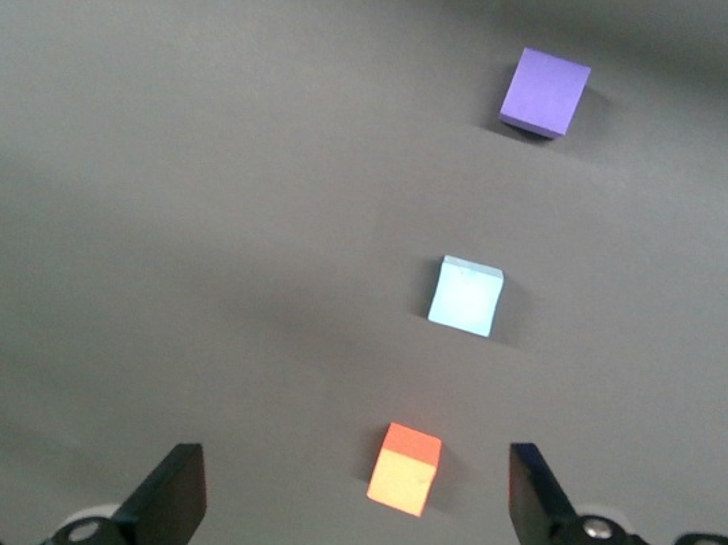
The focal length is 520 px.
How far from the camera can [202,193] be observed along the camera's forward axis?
0.61 m

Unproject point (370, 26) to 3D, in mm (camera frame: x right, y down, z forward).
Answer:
(6, -255, 539)

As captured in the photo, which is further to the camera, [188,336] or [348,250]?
[188,336]

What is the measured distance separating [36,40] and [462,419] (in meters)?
0.66

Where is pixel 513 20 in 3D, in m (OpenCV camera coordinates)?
(0.148, -0.249, 0.509)

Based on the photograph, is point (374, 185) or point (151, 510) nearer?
point (151, 510)

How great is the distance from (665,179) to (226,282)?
0.49 metres

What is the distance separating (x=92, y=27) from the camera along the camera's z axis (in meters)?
0.60

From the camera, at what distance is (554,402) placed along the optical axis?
0.56 m

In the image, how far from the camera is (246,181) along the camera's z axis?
0.59m

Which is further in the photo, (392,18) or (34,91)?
(34,91)

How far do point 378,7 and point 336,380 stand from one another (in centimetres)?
41.0

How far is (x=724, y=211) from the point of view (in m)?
0.50

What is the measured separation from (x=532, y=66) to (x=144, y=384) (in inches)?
22.77

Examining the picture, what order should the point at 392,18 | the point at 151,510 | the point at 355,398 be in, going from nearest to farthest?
the point at 151,510, the point at 392,18, the point at 355,398

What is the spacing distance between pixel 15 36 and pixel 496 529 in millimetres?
812

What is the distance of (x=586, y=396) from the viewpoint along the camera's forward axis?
552 millimetres

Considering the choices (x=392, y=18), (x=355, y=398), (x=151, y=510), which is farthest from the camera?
(x=355, y=398)

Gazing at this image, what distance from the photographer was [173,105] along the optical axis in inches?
23.55

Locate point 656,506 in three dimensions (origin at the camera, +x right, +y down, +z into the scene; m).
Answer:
(0.322, 0.259, 0.555)

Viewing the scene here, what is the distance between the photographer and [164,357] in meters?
0.65

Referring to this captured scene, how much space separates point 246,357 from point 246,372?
0.062 ft

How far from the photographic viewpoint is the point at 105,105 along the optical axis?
0.62 meters
